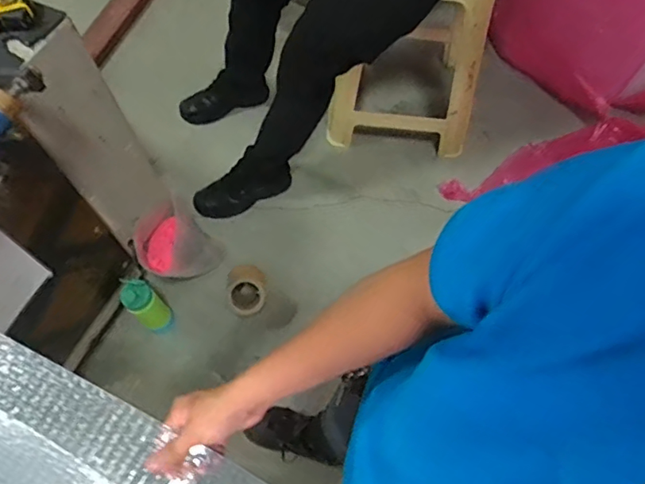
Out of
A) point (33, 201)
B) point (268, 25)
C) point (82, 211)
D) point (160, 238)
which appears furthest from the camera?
point (268, 25)

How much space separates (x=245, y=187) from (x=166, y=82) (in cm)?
43.9

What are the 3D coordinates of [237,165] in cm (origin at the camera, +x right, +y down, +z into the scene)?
(-24.1, -21.7, 151.4)

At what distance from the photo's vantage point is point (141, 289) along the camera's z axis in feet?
4.00

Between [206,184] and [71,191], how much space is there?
583 mm

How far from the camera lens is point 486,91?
160.2cm

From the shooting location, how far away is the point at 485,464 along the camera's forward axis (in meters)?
0.26

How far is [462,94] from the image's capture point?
1.42 m

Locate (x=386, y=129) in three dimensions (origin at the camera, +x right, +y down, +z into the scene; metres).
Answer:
(0.193, -0.339, 1.605)

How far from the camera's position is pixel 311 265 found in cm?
155.9

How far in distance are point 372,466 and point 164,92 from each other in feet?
4.91

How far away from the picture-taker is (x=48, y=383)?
52.9cm

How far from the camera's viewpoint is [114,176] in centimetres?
111.9

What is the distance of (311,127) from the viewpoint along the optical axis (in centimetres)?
141.3

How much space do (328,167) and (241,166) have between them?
0.914 feet

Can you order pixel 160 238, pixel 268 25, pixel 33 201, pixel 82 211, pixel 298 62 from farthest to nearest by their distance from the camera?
pixel 268 25
pixel 160 238
pixel 298 62
pixel 82 211
pixel 33 201

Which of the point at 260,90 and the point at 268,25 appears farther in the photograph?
the point at 260,90

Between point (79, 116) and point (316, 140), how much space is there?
2.712ft

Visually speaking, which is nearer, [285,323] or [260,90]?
[285,323]

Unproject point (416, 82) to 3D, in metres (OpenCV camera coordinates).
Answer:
(0.337, -0.572, 1.900)

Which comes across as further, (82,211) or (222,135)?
(222,135)

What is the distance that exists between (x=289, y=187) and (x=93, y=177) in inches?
25.13

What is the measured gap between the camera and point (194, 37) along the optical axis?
5.491 ft
